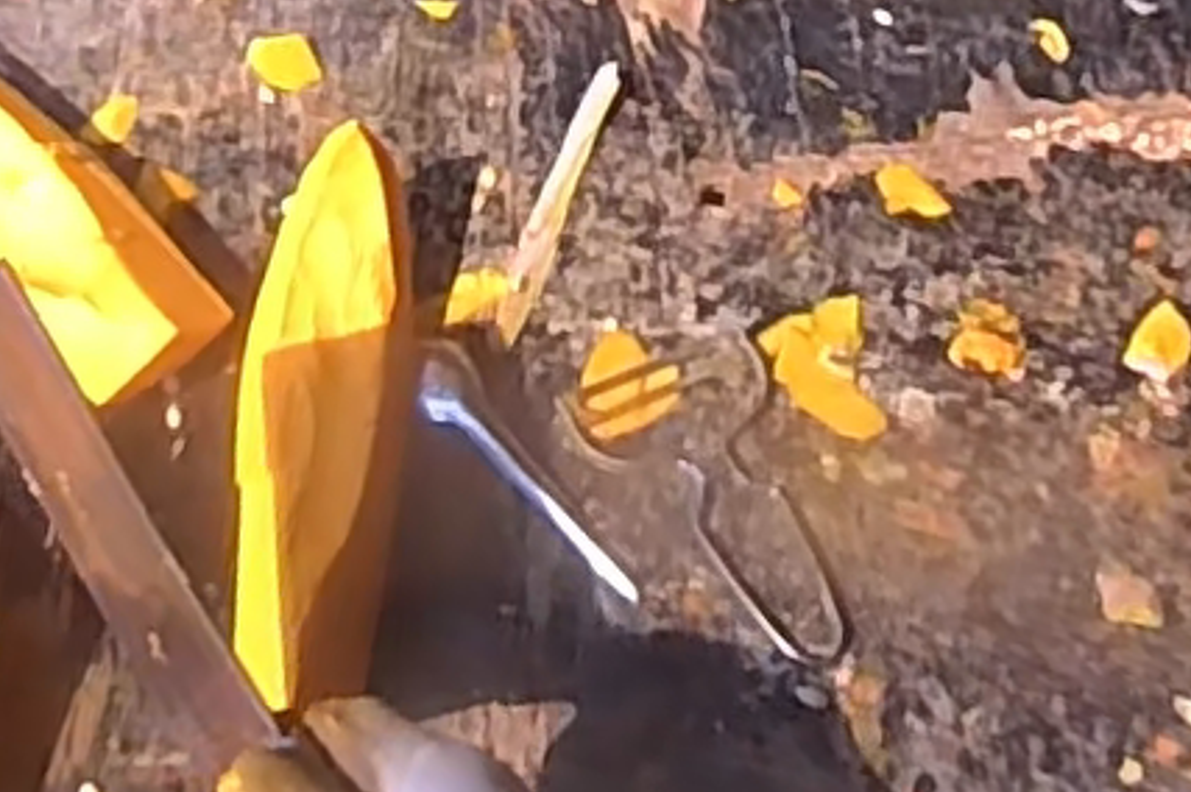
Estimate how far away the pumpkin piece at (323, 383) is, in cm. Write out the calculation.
Endpoints: (346, 121), (297, 715)
Actual span ≈ 25.0 cm
Span in the image = √((346 - 297)² + (715 - 121)²) = 596 px
Focal length ≈ 1570 px
Depth = focal length × actual span / span in the image = 1570 × 25.0 / 596 = 65.9 cm
